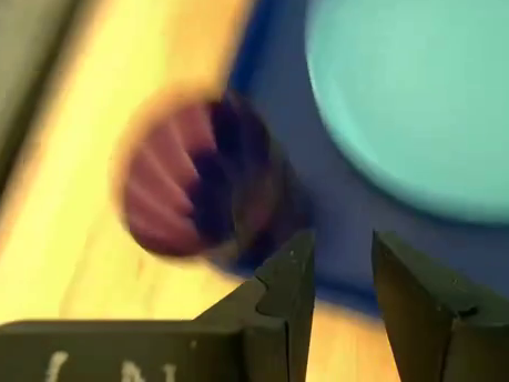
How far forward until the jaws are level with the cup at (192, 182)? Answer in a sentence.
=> The cup at (192, 182) is 2.8 in ahead.
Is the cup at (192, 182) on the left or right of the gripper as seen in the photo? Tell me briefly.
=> Left.
